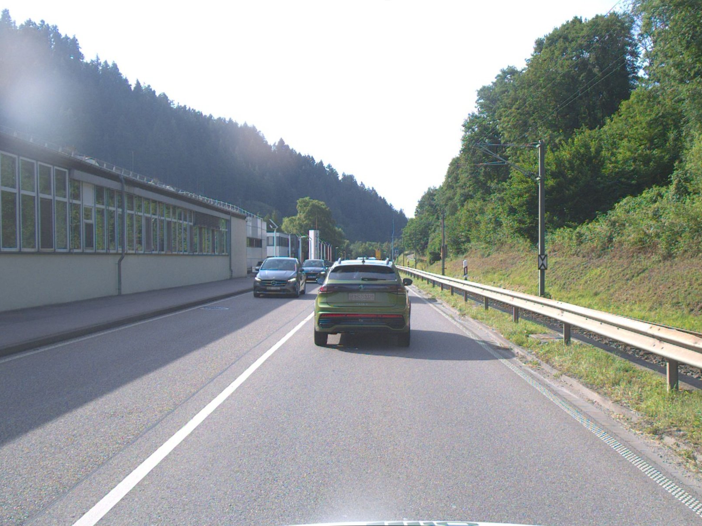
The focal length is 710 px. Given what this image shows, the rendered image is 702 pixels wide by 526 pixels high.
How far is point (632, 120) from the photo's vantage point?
2198 inches

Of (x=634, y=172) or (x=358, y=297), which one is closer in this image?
(x=358, y=297)

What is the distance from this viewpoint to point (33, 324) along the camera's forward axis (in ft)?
49.5

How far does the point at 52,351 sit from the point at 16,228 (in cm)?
781

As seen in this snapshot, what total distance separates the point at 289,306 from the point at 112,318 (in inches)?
299

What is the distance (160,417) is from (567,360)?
5806mm

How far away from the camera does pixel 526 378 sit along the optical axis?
30.5 feet

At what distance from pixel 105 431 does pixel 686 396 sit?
218 inches

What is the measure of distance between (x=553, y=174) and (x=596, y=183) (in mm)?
3801

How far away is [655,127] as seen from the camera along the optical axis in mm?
56224

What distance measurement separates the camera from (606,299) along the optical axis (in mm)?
31558

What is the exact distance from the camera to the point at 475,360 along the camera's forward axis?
36.1ft

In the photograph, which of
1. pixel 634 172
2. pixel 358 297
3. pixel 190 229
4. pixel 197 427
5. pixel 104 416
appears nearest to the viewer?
pixel 197 427

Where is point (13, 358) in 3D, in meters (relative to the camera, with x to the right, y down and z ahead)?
(-5.06, 1.36, 10.88)

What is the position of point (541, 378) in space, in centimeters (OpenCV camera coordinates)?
(253, 147, 931)

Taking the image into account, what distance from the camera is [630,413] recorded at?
7.01 m

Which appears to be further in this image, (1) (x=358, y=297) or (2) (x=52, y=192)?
(2) (x=52, y=192)

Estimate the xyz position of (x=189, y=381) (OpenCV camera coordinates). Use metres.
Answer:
(-2.01, 1.41, 8.98)

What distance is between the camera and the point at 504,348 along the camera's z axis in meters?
12.6

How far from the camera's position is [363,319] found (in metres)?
11.6

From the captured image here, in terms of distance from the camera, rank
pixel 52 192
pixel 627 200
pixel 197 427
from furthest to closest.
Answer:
1. pixel 627 200
2. pixel 52 192
3. pixel 197 427

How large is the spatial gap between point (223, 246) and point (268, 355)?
33.7 m

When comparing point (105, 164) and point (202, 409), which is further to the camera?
point (105, 164)
